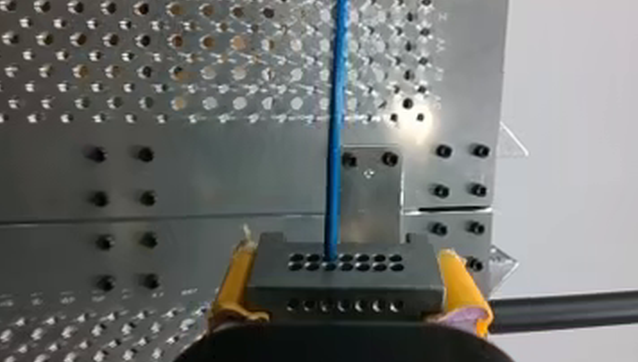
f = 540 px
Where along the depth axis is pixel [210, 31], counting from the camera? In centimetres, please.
36.3 cm
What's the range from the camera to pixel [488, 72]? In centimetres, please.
39.1 cm
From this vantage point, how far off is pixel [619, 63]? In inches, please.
16.3 in
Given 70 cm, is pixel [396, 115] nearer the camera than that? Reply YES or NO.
YES
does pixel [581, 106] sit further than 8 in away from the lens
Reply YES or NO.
YES
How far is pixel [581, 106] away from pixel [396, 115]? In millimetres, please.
152 mm
